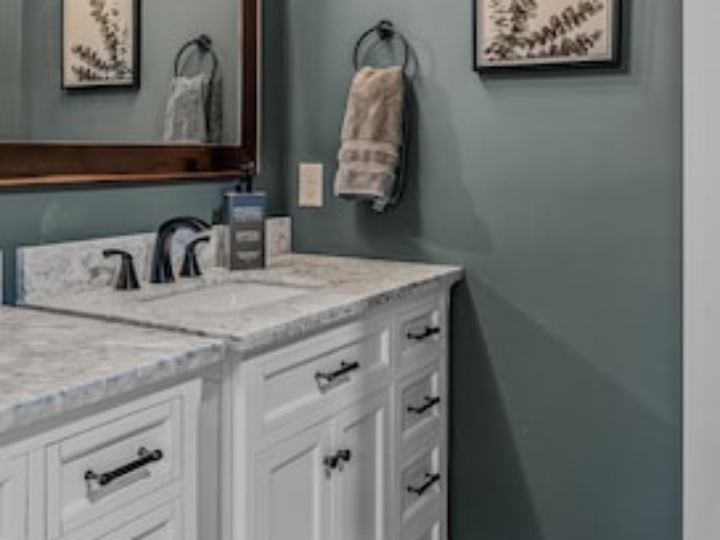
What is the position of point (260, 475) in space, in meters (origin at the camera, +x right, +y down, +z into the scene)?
(-0.18, 0.35, 1.53)

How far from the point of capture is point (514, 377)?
2.22 m

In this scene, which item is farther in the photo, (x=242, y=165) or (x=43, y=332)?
(x=242, y=165)

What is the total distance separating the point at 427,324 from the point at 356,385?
37 centimetres

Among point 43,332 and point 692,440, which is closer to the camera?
point 692,440

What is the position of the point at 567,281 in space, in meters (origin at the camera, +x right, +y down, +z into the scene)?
(0.52, 0.02, 2.12)

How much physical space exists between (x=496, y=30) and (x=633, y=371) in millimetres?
909

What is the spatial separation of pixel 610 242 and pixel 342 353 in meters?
0.75

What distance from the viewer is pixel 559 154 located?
2083mm

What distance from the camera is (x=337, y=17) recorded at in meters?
2.34

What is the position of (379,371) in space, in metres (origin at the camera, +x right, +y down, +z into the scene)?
(0.04, 0.22, 1.91)

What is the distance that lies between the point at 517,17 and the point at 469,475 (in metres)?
1.21

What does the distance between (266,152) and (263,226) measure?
1.11ft

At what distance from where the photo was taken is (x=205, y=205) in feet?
7.28

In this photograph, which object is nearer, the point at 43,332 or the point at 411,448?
the point at 43,332

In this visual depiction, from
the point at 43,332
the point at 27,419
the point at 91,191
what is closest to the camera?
the point at 27,419

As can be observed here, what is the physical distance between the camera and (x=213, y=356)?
4.47 feet

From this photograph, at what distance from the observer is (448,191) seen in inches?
88.1

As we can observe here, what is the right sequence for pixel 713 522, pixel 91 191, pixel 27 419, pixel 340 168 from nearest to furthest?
pixel 713 522
pixel 27 419
pixel 91 191
pixel 340 168

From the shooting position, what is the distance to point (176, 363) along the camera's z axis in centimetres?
129

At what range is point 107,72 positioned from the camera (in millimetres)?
1862

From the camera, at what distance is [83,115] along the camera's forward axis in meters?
1.82

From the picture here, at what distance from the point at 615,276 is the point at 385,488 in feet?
2.43
